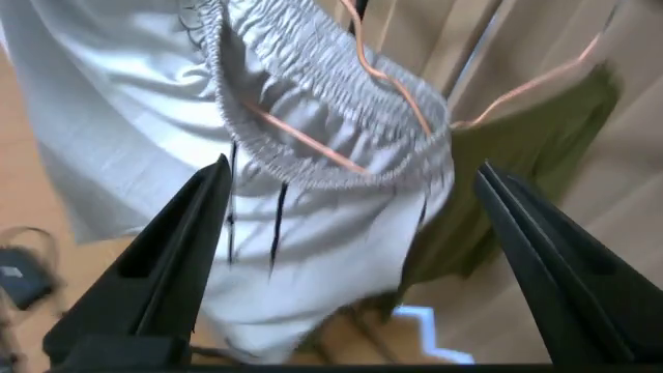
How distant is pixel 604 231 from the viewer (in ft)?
1.99

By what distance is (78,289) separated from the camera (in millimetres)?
1064

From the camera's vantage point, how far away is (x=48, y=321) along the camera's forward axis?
3.228 ft
